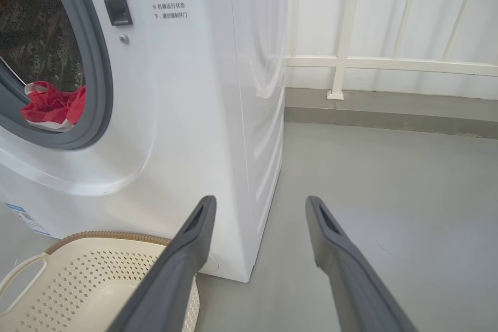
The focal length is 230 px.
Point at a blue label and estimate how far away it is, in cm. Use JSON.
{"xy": [22, 216], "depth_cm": 48.9}
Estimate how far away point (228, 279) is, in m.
0.413
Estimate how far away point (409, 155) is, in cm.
70.7
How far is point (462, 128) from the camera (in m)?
0.772
